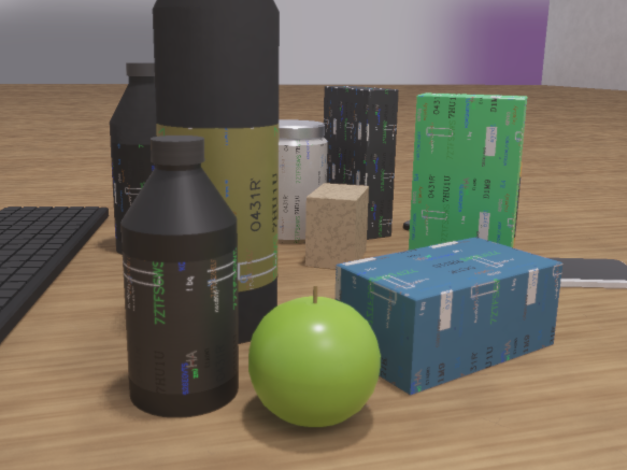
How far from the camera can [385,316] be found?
0.415m

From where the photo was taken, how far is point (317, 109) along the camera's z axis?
8.671ft

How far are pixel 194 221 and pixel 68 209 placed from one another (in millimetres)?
502

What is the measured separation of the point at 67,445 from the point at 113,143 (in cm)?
37.0

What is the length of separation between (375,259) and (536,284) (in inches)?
4.35

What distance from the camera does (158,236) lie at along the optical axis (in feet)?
1.136

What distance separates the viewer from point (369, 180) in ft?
2.393

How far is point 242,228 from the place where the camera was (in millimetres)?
450

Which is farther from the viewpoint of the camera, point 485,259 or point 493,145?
point 493,145

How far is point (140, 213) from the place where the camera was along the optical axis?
35.5 centimetres

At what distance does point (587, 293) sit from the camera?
0.593 meters

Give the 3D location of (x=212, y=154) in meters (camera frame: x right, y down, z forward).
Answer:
(-0.067, -0.054, 0.431)

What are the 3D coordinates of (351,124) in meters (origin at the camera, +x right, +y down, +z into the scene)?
(0.043, -0.126, 0.739)

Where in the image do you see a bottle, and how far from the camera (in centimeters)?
(181, 286), 35.4 centimeters

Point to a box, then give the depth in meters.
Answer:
[452, 308], 0.410 meters

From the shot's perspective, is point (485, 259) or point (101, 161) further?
point (101, 161)

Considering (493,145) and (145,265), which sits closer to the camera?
(145,265)

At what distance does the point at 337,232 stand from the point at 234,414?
0.921ft

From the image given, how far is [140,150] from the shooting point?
2.088 ft
